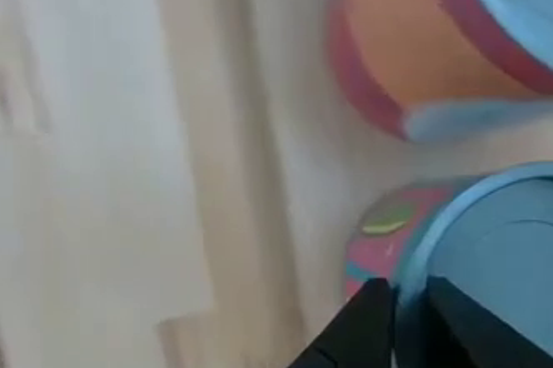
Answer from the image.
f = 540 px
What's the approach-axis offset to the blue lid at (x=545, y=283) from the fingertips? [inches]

Around 0.3 inches forward.

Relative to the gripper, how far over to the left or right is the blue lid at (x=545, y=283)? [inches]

It's 1.2 inches to the right.

